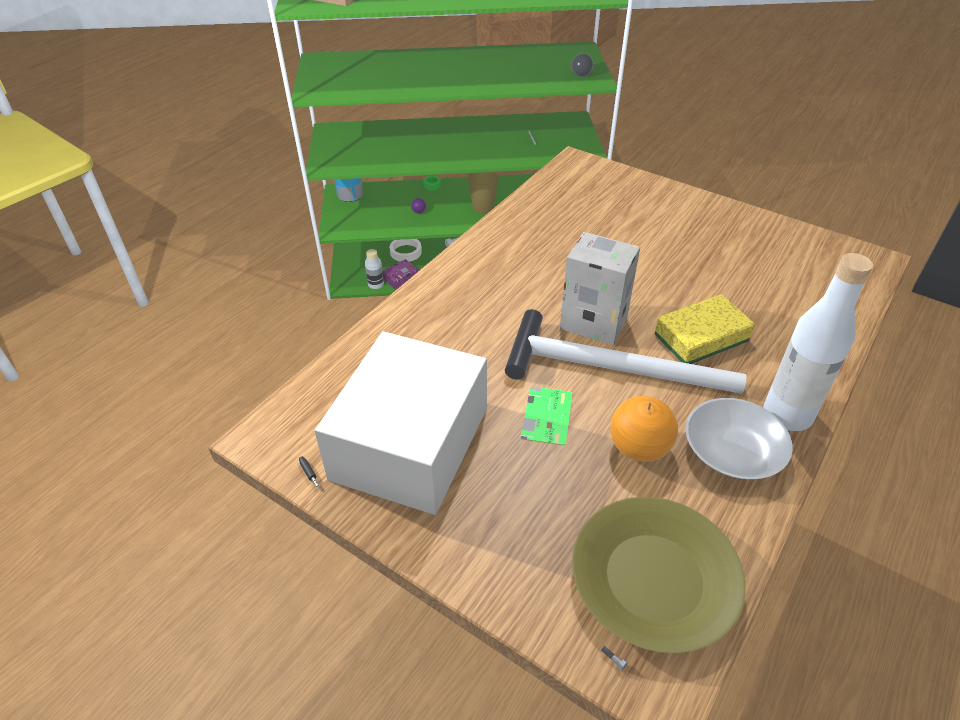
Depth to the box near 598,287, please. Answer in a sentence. The camera is separated from the box near 598,287 by 92.2 centimetres.
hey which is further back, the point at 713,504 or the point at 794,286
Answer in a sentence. In this photo, of the point at 713,504 and the point at 794,286, the more distant one is the point at 794,286.
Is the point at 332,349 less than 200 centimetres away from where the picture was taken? Yes
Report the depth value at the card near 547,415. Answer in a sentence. The camera's distance to the card near 547,415 comes out to 88.9 centimetres.
